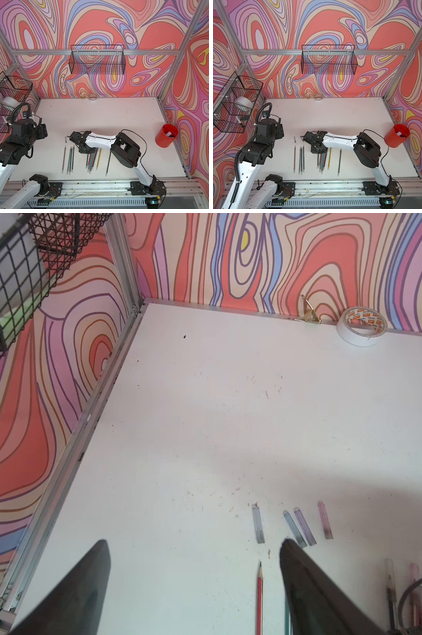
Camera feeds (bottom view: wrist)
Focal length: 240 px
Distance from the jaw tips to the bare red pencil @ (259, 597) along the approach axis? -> ~11.6 centimeters
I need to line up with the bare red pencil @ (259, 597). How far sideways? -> 8.6 centimeters right
